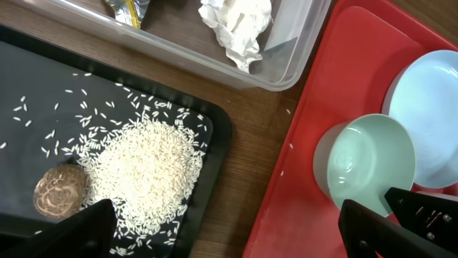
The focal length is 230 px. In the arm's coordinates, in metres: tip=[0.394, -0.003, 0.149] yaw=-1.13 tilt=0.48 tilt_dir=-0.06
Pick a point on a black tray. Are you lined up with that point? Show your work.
Black tray: pixel (19, 225)
Where the gripper would land: (192, 155)
Gap right in the image: about -0.159 m
Gap up in the image: about -0.060 m
Image right, in the arm's axes = (cos(yaw), sin(yaw)) = (cos(-1.13), sin(-1.13)) = (0.427, -0.904)
Image up, in the arm's axes = (-sin(yaw), cos(yaw)) = (0.904, 0.427)
Move = gap right * image right + gap up * image up = -0.159 * (0.427, -0.904) + (-0.060) * (0.904, 0.427) = (-0.122, 0.118) m
New position = tip + move = (0.394, -0.003) + (-0.122, 0.118) = (0.272, 0.115) m
Length of the move = sqrt((-0.122)^2 + 0.118^2) = 0.170 m
Lined up (within 0.02 m)? 0.170 >= 0.02, so no
